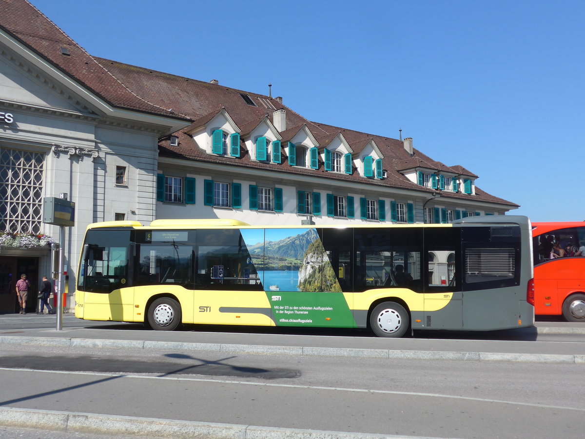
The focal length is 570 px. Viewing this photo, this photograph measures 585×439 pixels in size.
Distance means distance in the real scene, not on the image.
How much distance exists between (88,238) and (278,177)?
18.4 m

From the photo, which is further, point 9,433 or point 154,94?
point 154,94

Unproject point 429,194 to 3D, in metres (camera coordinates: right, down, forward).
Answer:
(10.25, -1.88, 42.88)

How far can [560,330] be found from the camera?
16.4 m

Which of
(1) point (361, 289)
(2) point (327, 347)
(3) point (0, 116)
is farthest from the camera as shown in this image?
(3) point (0, 116)

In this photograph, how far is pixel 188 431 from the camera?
18.4ft

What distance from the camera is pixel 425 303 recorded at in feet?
47.5

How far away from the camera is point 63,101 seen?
26203 mm

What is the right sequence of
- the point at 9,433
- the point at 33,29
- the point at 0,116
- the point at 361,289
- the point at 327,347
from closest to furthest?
the point at 9,433 < the point at 327,347 < the point at 361,289 < the point at 0,116 < the point at 33,29

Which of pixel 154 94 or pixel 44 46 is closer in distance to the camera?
pixel 44 46

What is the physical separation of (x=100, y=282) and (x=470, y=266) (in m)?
10.2

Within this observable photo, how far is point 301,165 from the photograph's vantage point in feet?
119

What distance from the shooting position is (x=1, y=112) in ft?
80.2

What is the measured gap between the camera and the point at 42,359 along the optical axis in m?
10.7

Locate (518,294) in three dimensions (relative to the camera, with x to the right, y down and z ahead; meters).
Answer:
(5.59, 1.86, 14.14)

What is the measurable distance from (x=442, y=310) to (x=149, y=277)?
7996 mm

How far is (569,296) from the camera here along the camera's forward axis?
62.9 feet

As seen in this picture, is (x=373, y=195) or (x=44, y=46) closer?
(x=44, y=46)

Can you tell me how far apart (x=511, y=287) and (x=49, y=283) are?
19583 millimetres

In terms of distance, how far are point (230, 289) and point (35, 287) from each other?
14.8 meters

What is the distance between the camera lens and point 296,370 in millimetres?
9594

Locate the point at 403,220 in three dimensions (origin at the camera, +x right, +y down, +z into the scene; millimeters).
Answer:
(8059, 89, 41562)

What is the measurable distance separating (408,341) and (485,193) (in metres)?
40.8
